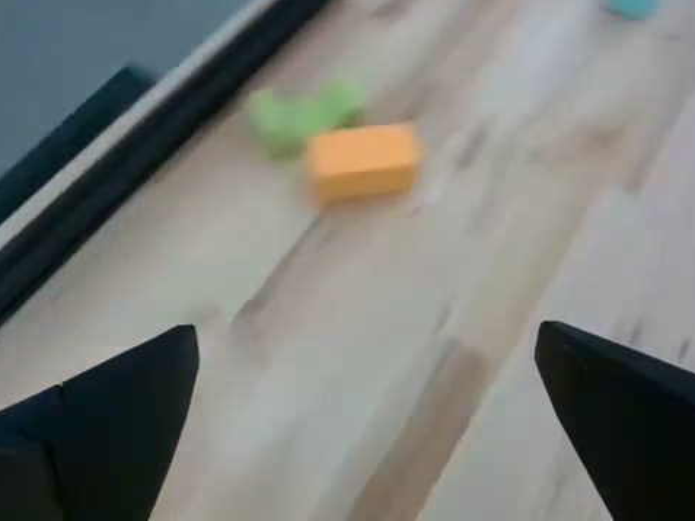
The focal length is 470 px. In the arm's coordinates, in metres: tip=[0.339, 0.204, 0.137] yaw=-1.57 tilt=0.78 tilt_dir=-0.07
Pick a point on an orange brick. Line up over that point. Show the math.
Orange brick: at (362, 159)
Spot straight below the gripper: (326, 417)
Error right in the image ≈ 0.018 m
Error up in the image ≈ 0.134 m
Image right, in the arm's axes = (cos(yaw), sin(yaw)) = (cos(-1.57), sin(-1.57)) = (0.001, -1.000)
Image up, in the arm's axes = (-sin(yaw), cos(yaw)) = (1.000, 0.001)
Move = error right × image right + error up × image up = 0.018 × (0.001, -1.000) + 0.134 × (1.000, 0.001) = (0.134, -0.018) m
New position = tip + move = (0.339, 0.204) + (0.134, -0.018) = (0.473, 0.186) m
Distance to move = √(0.134² + (-0.018)²) = 0.135 m
Lined up already (within 0.02 m)? 0.135 ≥ 0.02, so no
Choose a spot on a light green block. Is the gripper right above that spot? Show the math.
Light green block: at (296, 115)
Spot straight below the gripper: (326, 417)
Error right in the image ≈ -0.020 m
Error up in the image ≈ 0.186 m
Image right, in the arm's axes = (cos(yaw), sin(yaw)) = (cos(-1.57), sin(-1.57)) = (0.001, -1.000)
Image up, in the arm's axes = (-sin(yaw), cos(yaw)) = (1.000, 0.001)
Move = error right × image right + error up × image up = -0.020 × (0.001, -1.000) + 0.186 × (1.000, 0.001) = (0.186, 0.020) m
New position = tip + move = (0.339, 0.204) + (0.186, 0.020) = (0.525, 0.224) m
Distance to move = √(0.186² + 0.020²) = 0.187 m
Lined up (within 0.02 m)? 0.187 ≥ 0.02, so no
